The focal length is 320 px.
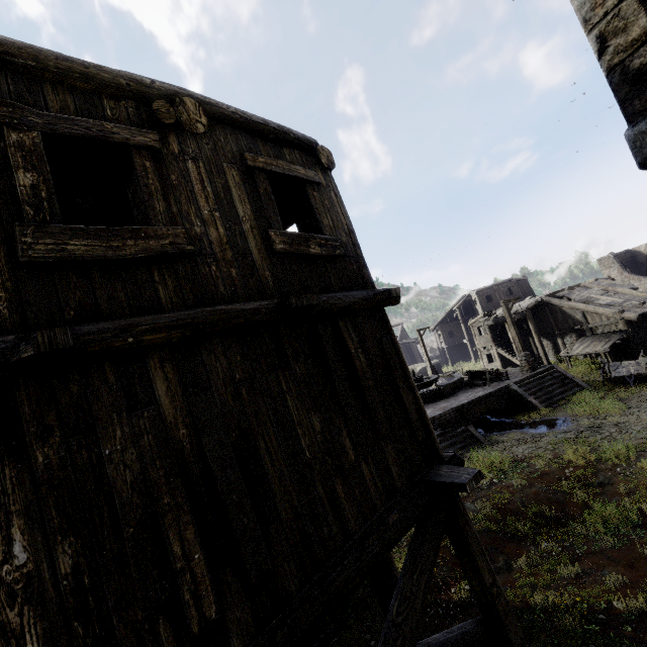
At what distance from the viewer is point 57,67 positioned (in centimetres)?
307

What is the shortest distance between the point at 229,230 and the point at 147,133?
125 centimetres

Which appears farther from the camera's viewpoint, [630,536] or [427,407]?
[427,407]

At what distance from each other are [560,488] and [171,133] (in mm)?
14025

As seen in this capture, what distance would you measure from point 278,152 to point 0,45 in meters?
2.95

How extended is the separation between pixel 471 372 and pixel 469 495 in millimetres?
11639

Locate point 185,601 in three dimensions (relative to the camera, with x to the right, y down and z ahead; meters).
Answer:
(-0.99, 2.00, 2.33)

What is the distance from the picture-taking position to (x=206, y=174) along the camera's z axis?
383cm

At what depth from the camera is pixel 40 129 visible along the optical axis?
110 inches

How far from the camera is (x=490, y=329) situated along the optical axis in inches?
1219

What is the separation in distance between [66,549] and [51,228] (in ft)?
7.65

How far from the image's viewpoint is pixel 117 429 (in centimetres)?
244

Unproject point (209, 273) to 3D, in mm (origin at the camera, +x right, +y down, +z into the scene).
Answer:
(-1213, -534, 3449)

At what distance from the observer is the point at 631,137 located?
202cm

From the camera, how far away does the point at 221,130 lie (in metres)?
4.22

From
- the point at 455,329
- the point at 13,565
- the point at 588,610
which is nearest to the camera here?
the point at 13,565

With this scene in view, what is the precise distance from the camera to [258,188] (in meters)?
4.24

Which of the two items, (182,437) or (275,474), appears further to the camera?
(275,474)

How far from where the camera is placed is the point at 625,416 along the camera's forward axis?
13.7 meters

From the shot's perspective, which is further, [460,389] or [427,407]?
[460,389]

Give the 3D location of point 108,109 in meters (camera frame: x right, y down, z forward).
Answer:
(-2.21, -2.20, 3.33)

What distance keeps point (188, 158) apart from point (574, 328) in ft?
99.8

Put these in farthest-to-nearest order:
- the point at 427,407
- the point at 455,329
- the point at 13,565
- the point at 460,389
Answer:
1. the point at 455,329
2. the point at 460,389
3. the point at 427,407
4. the point at 13,565
